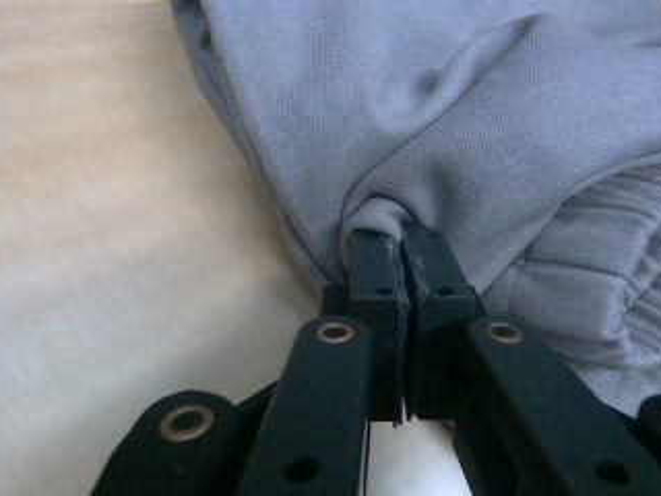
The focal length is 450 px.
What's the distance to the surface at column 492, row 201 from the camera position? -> 3.9 in.
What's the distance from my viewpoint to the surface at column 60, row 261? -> 4.3 in.
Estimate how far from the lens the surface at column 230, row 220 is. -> 4.8 in.
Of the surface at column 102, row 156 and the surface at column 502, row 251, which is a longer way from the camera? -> The surface at column 102, row 156.
